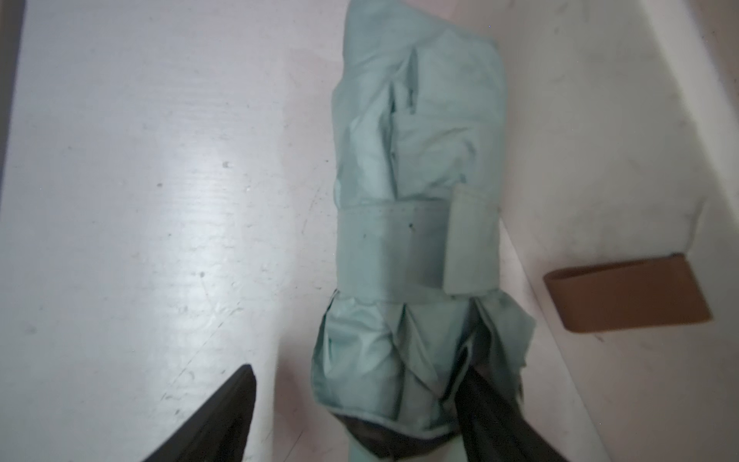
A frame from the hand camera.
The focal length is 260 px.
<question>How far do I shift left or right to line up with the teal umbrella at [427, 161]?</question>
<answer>right by 2.2 cm</answer>
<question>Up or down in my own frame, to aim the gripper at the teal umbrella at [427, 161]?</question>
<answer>up</answer>
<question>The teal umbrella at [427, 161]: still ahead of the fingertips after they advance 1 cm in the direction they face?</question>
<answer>yes</answer>
